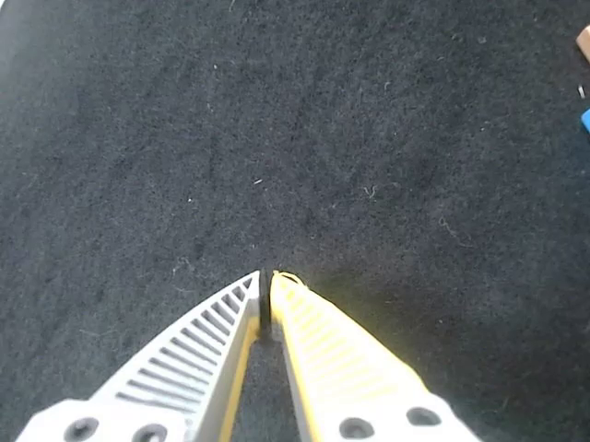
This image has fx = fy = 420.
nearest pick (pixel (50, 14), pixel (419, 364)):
pixel (419, 364)
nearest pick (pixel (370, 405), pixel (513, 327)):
pixel (370, 405)
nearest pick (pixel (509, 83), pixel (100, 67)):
pixel (509, 83)
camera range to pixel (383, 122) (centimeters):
14.6
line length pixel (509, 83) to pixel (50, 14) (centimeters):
18.7
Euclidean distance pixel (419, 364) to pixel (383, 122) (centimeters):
8.0
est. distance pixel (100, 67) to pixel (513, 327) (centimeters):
17.9
